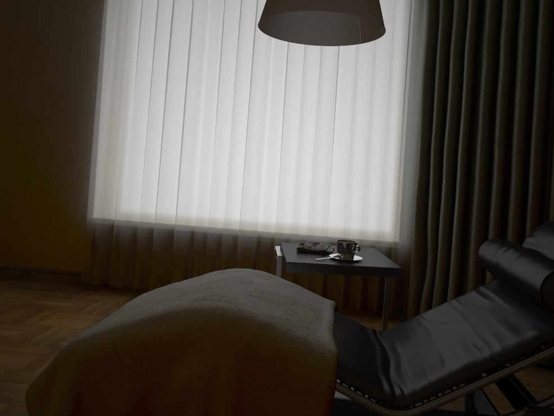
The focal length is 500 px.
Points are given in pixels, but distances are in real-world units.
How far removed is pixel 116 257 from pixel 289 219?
3.90 ft

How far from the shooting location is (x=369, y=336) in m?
1.81

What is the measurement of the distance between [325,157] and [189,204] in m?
0.94

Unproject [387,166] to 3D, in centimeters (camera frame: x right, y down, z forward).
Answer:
(70, -26, 312)

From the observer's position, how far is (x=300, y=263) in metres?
2.12

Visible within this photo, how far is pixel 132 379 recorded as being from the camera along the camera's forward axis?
144cm

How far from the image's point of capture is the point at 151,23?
10.6 feet

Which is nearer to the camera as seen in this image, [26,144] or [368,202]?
[368,202]

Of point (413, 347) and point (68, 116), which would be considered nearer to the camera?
point (413, 347)

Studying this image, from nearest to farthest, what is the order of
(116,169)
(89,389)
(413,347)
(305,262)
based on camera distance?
(89,389), (413,347), (305,262), (116,169)

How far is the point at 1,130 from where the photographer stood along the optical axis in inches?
137

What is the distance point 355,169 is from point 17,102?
2.40 meters

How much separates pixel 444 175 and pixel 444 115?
14.4 inches

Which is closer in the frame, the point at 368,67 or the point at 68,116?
the point at 368,67

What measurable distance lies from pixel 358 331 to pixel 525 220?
134 centimetres

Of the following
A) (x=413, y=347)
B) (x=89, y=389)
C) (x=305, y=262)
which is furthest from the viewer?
(x=305, y=262)

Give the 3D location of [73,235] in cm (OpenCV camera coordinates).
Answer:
(-141, 18, 349)

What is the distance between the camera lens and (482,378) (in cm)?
137

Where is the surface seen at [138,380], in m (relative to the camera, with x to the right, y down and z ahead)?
(-0.39, 0.48, 1.44)

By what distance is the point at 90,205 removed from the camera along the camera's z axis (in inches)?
133

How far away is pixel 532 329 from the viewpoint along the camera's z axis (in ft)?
4.58

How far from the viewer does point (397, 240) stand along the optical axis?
3.14m

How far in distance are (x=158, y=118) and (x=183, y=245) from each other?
0.86 meters
